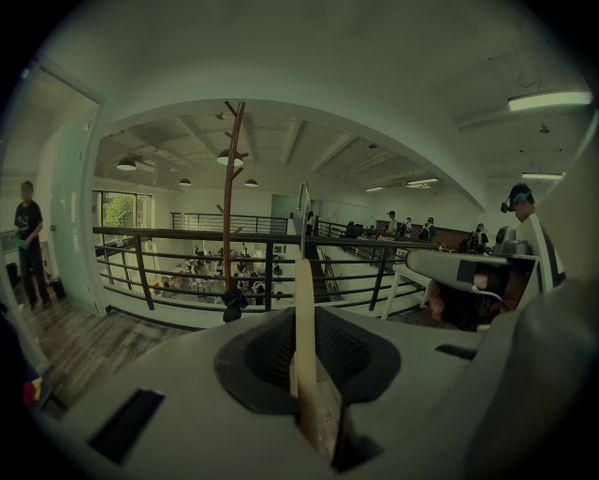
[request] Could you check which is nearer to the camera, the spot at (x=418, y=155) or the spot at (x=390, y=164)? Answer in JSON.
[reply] {"value": "spot at (x=418, y=155)"}
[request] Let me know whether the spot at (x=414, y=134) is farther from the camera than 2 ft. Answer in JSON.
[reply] {"value": true}
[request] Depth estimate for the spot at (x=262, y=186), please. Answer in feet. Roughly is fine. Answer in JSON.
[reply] {"value_ft": 22}
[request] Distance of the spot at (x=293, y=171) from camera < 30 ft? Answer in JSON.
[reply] {"value": true}
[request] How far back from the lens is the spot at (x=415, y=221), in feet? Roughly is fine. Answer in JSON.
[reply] {"value_ft": 18}
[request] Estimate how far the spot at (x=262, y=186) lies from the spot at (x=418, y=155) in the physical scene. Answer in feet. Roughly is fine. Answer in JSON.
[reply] {"value_ft": 21}
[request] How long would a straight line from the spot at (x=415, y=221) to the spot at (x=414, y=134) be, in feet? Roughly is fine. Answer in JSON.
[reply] {"value_ft": 18}
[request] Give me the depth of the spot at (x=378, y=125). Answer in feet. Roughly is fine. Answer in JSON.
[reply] {"value_ft": 4}
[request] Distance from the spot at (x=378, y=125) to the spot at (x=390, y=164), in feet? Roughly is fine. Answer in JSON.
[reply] {"value_ft": 15}
